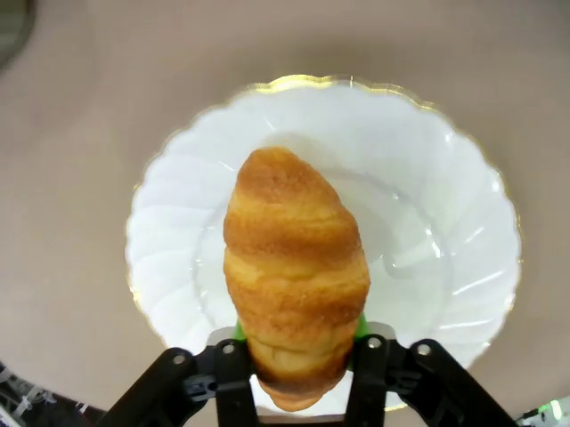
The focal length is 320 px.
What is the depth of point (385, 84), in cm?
12.3
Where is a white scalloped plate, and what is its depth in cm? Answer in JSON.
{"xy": [426, 199], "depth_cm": 13.1}
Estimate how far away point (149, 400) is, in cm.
7.9
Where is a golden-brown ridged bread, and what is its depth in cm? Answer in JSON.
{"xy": [296, 269], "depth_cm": 9.6}
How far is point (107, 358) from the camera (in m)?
0.255
